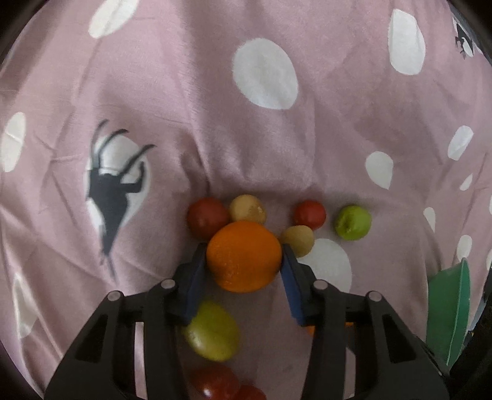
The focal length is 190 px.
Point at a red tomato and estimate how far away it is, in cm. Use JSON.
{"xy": [208, 218], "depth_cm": 11.8}
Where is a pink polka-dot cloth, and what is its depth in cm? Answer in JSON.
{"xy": [246, 129], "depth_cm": 12.3}
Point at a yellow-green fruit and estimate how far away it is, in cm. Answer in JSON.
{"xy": [212, 332], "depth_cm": 8.1}
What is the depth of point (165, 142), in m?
0.113
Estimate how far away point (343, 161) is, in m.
0.158
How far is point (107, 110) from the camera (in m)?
0.101
